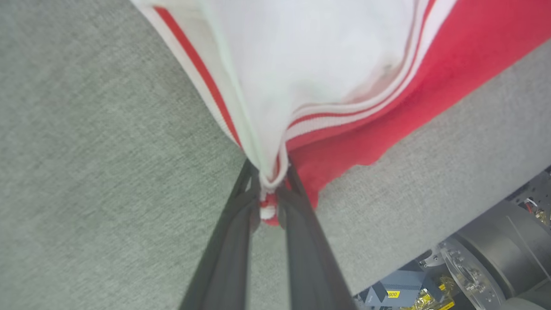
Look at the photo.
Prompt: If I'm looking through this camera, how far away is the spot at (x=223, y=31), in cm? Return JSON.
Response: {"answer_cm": 8}

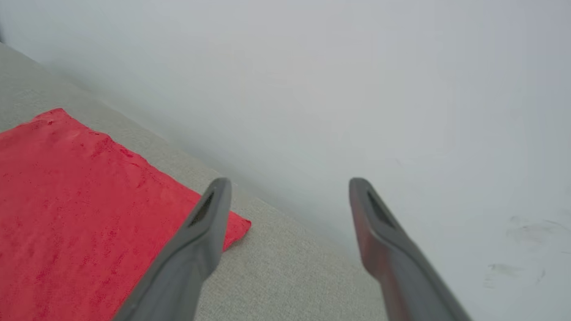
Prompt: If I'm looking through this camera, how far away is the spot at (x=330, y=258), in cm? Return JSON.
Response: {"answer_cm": 43}

